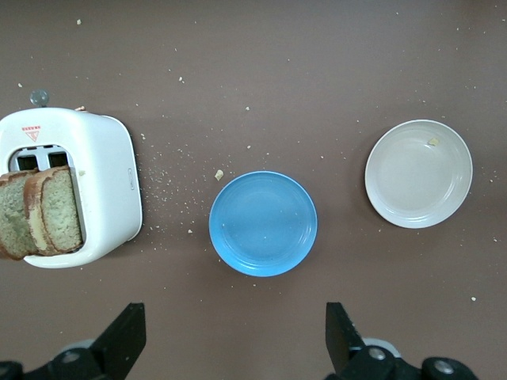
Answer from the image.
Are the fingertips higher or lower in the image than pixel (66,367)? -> Higher.
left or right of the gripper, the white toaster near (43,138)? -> Left.
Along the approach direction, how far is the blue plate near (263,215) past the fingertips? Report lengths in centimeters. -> 41.3 cm.
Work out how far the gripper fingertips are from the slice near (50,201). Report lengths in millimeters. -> 324 mm.
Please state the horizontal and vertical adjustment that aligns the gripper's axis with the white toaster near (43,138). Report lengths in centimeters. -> 27.3 cm left, then 11.3 cm up.
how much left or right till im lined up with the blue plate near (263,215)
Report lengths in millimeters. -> 23 mm right.
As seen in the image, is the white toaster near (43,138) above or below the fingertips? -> Above.
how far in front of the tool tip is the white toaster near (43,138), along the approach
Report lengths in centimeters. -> 24.9 cm.
